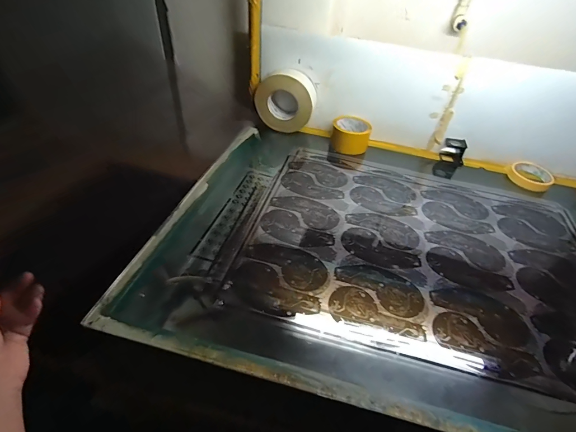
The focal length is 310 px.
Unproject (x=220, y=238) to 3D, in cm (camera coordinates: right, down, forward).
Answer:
(-11.2, 3.8, 52.6)

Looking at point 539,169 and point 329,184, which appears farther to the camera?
point 539,169

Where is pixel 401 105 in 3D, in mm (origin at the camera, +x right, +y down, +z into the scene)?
(285, -279, 776)

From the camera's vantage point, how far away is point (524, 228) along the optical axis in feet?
1.973

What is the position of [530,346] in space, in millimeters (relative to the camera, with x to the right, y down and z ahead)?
(334, 180, 420)

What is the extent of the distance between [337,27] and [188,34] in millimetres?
405

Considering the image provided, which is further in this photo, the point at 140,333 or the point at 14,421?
the point at 140,333

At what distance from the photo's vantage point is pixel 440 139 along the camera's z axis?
785mm

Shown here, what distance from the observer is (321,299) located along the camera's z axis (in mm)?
447

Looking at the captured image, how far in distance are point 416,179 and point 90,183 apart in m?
1.278

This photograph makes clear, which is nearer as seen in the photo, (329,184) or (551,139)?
(329,184)

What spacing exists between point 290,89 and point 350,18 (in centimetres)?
30.9

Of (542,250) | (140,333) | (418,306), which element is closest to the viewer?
(140,333)

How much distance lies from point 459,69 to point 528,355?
0.581 m

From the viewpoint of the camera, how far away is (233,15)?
0.777 metres

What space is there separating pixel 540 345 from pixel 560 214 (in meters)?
0.371

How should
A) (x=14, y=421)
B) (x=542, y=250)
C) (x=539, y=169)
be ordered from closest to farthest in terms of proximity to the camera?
(x=14, y=421) → (x=542, y=250) → (x=539, y=169)

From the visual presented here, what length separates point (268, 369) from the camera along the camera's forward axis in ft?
1.241

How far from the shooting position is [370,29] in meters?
0.866

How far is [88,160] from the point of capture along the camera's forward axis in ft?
4.343

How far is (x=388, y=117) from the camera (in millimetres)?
810

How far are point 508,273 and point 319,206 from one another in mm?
341

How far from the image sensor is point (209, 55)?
0.833 meters
